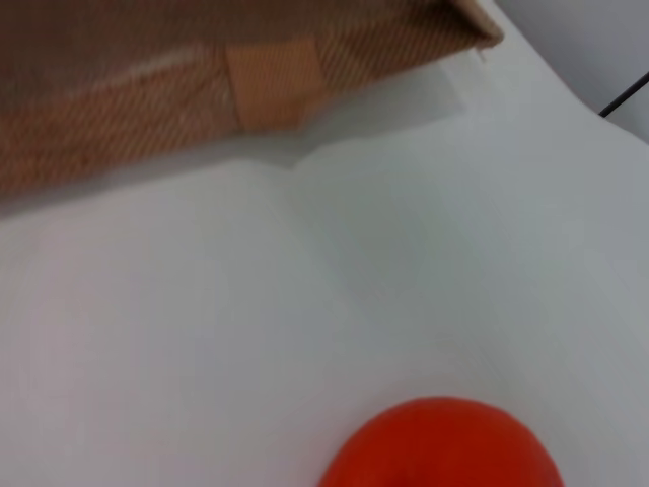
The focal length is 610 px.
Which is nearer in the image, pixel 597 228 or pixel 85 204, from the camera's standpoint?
pixel 85 204

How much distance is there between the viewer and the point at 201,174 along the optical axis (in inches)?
9.06

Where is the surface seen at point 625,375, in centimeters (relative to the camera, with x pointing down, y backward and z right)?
(5.5, -26.1, 12.4)

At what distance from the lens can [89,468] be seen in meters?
0.178

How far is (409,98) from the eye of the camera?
0.287 metres

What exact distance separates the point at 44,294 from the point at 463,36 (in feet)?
0.663

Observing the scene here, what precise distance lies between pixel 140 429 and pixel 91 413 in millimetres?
15

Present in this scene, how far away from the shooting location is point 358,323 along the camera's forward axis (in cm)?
22.7

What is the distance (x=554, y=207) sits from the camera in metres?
0.290

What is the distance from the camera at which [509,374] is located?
0.791 ft

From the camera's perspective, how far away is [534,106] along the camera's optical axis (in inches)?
12.55

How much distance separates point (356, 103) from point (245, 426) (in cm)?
14.8

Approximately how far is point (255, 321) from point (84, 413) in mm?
60

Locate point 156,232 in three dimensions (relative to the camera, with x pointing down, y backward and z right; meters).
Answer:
(-0.004, -0.214, -0.061)

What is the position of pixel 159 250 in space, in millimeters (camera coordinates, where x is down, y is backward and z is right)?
(2, -212, -59)

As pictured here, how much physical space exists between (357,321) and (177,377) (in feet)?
0.222

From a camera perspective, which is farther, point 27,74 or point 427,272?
point 427,272

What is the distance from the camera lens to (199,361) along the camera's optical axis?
0.201 metres

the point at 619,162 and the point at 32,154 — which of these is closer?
the point at 32,154

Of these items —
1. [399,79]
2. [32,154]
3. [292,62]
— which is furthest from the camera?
[399,79]

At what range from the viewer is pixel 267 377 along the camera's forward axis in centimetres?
20.7

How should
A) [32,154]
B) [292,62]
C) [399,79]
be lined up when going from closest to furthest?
1. [32,154]
2. [292,62]
3. [399,79]

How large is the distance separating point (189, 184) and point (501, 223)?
0.137 metres
